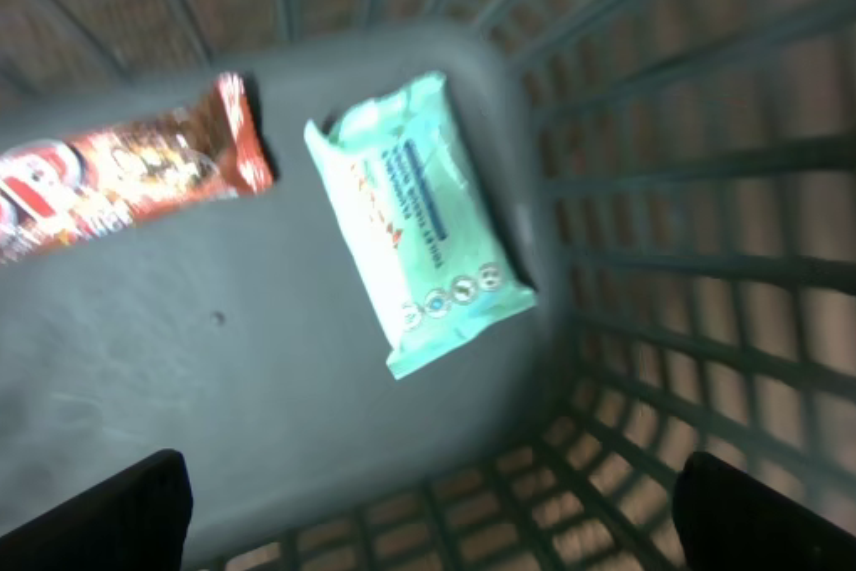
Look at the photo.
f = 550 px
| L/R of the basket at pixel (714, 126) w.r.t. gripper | right |
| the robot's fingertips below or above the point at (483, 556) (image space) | above |
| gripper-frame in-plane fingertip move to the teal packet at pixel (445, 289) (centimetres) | right by 0.9 and down by 4.6 |
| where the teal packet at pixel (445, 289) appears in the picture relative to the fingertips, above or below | above |
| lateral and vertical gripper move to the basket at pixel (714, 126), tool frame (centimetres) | right by 9.4 and up by 4.2 |
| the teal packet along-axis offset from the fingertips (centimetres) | 17.1 |
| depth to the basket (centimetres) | 17.7 |
